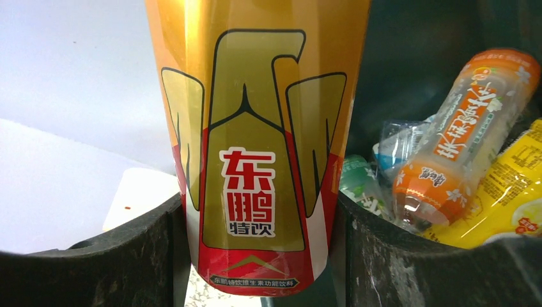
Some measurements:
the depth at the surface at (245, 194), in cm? 9.0 cm
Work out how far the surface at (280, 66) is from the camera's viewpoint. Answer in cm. 7.0 cm
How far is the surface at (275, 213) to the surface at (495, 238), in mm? 220 mm
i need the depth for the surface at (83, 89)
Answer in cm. 59.9 cm
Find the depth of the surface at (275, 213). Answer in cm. 9.5 cm
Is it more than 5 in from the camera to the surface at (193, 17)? No
